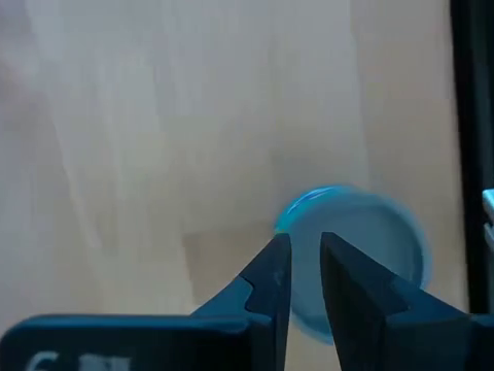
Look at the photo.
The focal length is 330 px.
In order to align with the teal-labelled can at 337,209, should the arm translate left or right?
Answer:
right
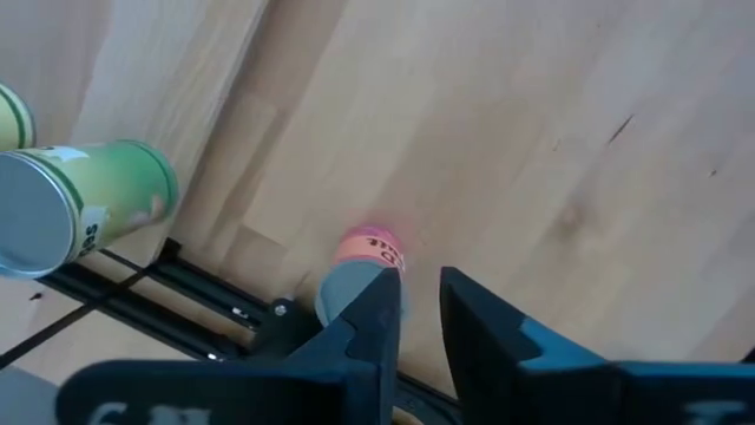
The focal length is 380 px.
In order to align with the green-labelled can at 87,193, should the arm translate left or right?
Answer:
left
